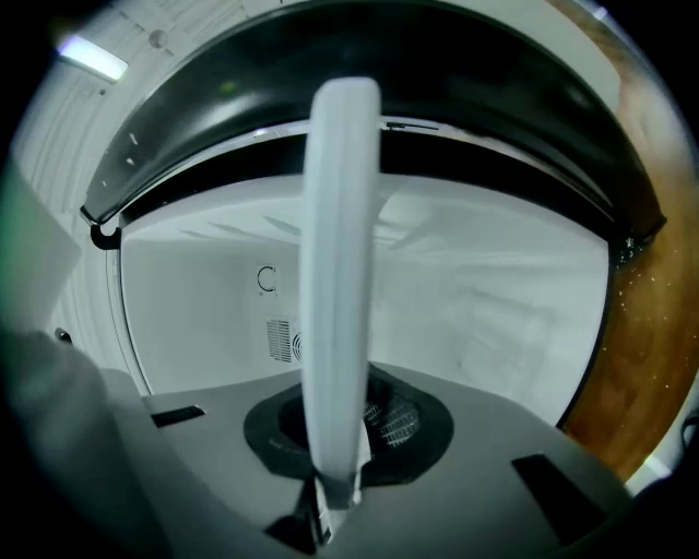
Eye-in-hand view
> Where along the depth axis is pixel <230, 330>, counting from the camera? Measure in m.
Estimated at 0.283 m.
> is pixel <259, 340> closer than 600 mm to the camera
yes
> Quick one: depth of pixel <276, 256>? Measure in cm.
That's 27.5 cm.
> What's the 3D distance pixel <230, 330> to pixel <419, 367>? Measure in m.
Straight line: 0.371 m.
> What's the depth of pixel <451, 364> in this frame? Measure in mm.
It's 239 mm away.
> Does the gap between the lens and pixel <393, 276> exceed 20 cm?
yes
